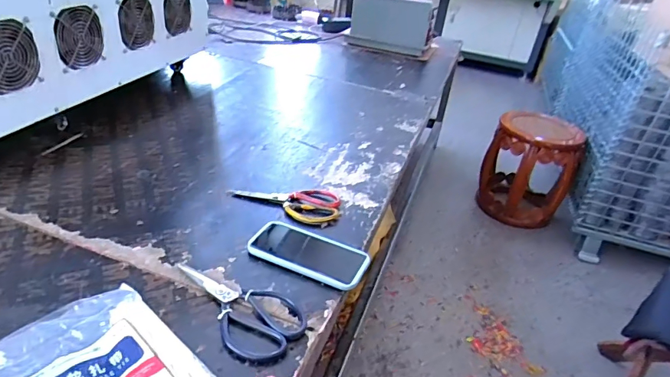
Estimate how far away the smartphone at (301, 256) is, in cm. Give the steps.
Opposite edges: (254, 234), (362, 276)
Physical size across the view ≈ 17.1 cm
Apparent size = √((362 − 254)² + (276 − 234)²) = 116 px
Focal length ≈ 430 px
Depth = focal length × physical size ÷ apparent size = 430 × 17.1 ÷ 116 = 63.4 cm
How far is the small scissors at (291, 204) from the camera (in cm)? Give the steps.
Opposite edges: (232, 195), (336, 196)
Physical size across the view ≈ 18.2 cm
Apparent size = √((336 − 232)² + (196 − 195)²) = 104 px
Depth = focal length × physical size ÷ apparent size = 430 × 18.2 ÷ 104 = 75.2 cm
